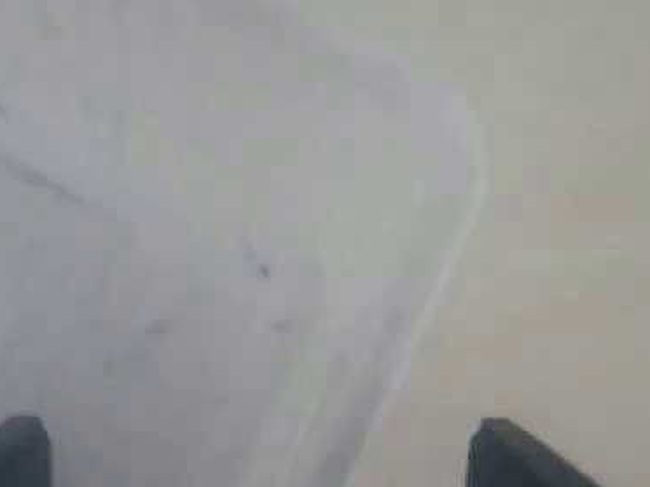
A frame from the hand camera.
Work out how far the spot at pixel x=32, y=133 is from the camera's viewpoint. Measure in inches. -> 6.0
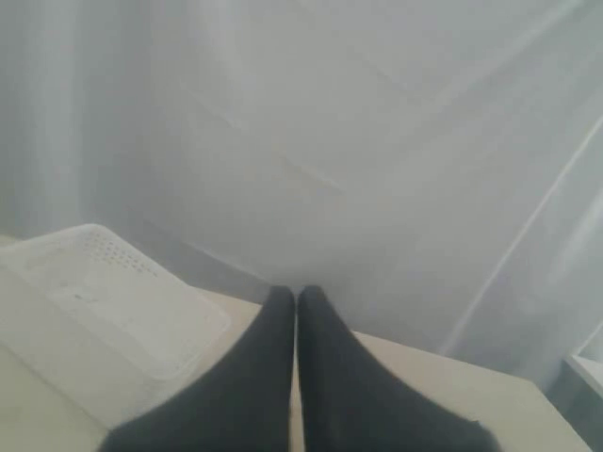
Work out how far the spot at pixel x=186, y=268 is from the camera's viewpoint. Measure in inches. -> 42.2
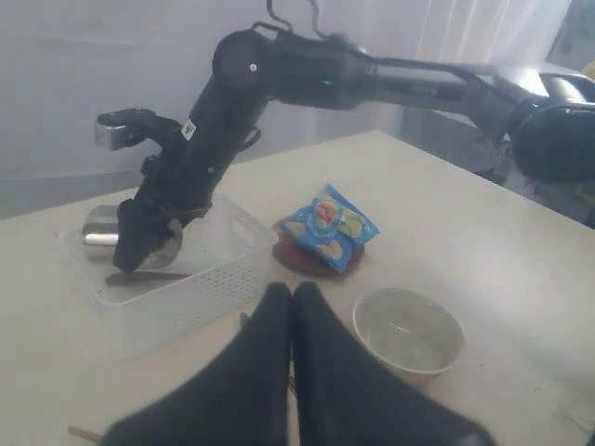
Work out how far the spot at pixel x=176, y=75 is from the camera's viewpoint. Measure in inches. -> 41.7
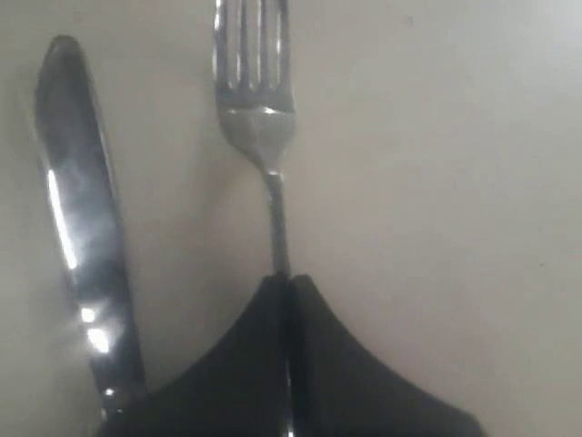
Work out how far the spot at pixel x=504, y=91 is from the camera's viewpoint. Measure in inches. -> 7.3
